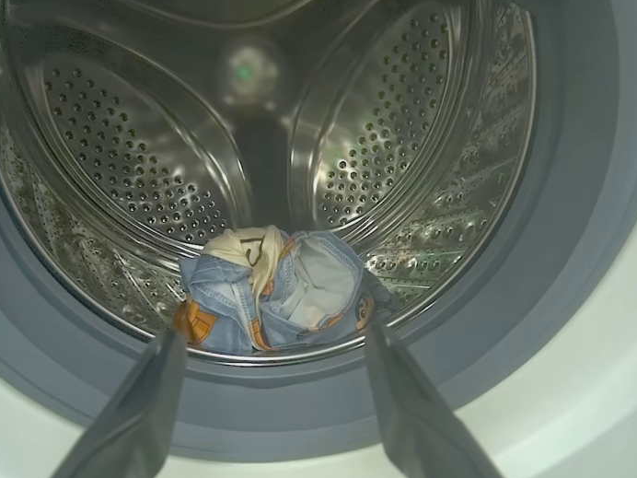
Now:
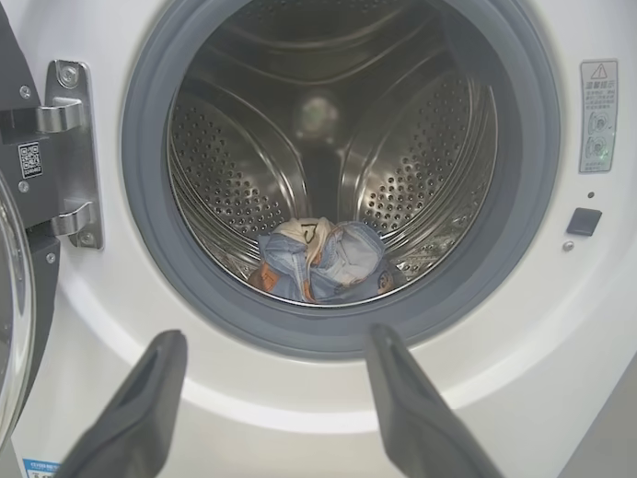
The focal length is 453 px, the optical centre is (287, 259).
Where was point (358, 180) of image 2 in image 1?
[312, 157]
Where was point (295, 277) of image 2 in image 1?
[238, 317]
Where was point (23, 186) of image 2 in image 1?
out of view
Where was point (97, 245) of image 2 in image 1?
out of view
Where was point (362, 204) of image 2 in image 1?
[318, 186]
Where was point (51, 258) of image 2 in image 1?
out of view
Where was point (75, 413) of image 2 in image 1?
out of view
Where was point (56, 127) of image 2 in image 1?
out of view
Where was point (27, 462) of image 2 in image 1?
out of view
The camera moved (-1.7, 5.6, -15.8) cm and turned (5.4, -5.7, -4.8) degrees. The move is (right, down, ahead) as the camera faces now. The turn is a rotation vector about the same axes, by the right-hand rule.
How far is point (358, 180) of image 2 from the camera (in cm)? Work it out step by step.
In image 1: (312, 157)
Lens distortion: small
With the camera's turn undone = (312, 157) rotated by (-5.4, 5.7, 4.8) degrees = (363, 204)
Parallax in y = 204 - 180 = 24 px
Pixels from centre = 204 - 259 = -55 px
Depth = (focal length * move down - pixels from centre * move ahead) / parallax = (453 * 5.6 - (-55) * (-15.8)) / 24 = (2536.8 - 869) / 24 = 1667.8 / 24 = 69.5 cm
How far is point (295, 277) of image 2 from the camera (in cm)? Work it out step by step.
In image 1: (238, 317)
Lens distortion: small
With the camera's turn undone = (238, 317) rotated by (-5.4, 5.7, 4.8) degrees = (276, 358)
Parallax in y = 358 - 277 = 81 px
Pixels from centre = 358 - 259 = 99 px
Depth = (focal length * move down - pixels from centre * move ahead) / parallax = (453 * 5.6 - 99 * (-15.8)) / 81 = (2536.8 - (-1564.2)) / 81 = 4101 / 81 = 50.6 cm
